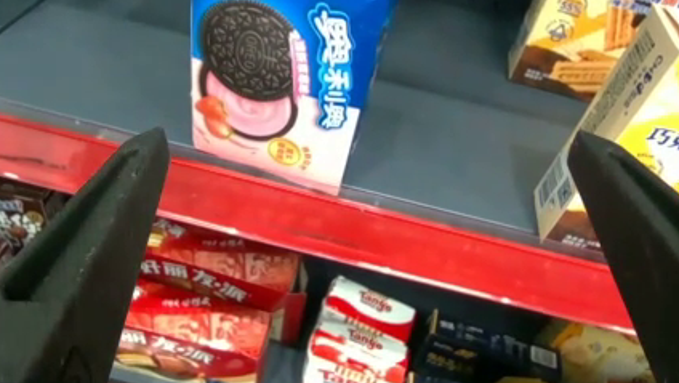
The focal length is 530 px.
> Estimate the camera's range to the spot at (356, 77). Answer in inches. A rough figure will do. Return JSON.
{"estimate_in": 10}
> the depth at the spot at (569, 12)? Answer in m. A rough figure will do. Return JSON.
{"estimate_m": 0.41}
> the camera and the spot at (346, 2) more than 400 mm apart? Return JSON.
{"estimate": false}
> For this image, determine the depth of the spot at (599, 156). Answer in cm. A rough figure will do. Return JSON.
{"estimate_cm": 11}
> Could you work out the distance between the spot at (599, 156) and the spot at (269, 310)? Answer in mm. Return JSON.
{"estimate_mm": 595}
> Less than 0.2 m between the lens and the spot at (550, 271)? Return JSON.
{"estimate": false}
